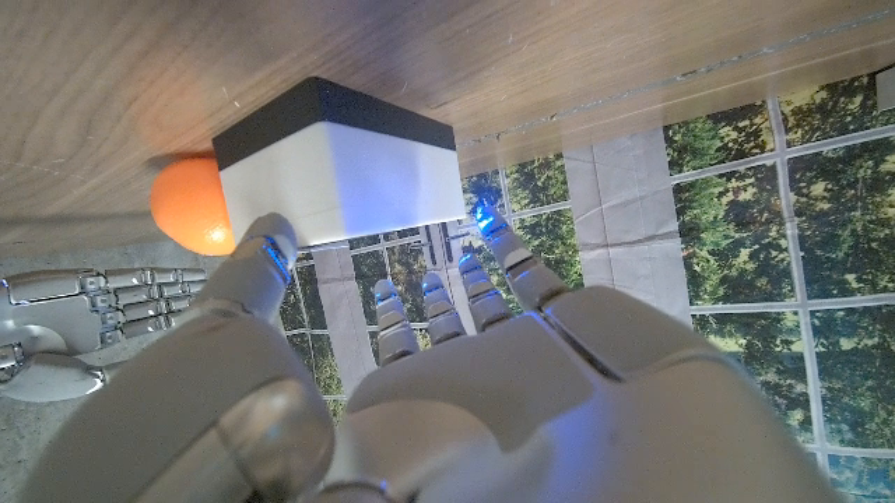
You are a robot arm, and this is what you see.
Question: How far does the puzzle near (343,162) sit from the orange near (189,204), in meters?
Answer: Roughly 0.142 m

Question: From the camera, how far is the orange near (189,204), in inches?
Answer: Roughly 9.2 in

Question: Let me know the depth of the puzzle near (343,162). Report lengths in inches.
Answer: Roughly 7.1 in

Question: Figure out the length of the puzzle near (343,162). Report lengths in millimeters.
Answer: Roughly 184 mm

